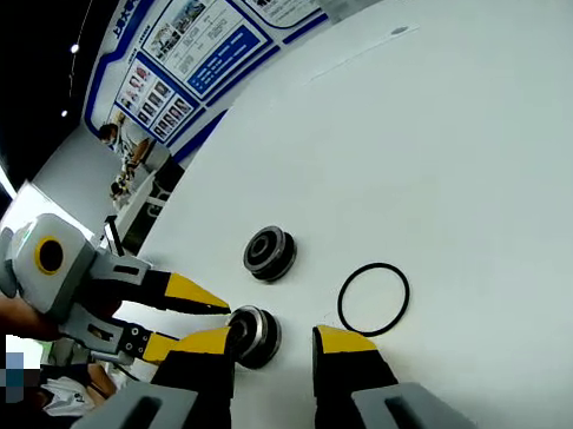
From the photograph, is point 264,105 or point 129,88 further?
point 129,88

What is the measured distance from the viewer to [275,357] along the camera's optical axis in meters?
0.145

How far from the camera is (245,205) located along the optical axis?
304 mm

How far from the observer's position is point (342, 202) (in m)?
0.195

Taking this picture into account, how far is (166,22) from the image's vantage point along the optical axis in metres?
1.746

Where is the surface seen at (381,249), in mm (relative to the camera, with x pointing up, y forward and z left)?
(-22, 146, -59)

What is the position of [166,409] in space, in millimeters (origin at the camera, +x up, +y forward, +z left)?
(-49, 43, 29)

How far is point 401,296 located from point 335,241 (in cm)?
6.8

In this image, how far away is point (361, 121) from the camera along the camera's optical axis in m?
0.245

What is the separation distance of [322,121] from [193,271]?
0.252 meters

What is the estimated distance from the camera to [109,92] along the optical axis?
8.465 feet

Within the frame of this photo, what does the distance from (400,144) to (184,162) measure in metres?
3.716

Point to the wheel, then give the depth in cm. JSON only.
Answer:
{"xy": [254, 335], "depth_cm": 14.3}

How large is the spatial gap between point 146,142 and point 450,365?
248.9 cm

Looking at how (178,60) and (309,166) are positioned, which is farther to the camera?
(178,60)

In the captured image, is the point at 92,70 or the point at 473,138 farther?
the point at 92,70

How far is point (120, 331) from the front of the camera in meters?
0.127

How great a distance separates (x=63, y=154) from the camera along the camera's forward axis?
2.886 m
